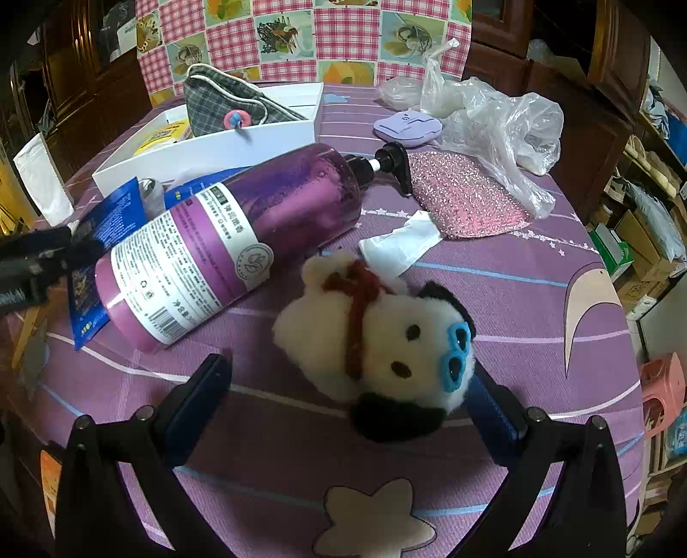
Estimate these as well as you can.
camera depth of the spot at (424, 339): 3 inches
camera depth of the spot at (291, 213): 4 inches
camera depth of the spot at (436, 413): 3 inches
camera depth of the spot at (208, 458): 3 inches
camera depth of the spot at (467, 436): 4 inches
camera depth of the spot at (447, 341): 3 inches
camera depth of the spot at (431, 474): 3 inches
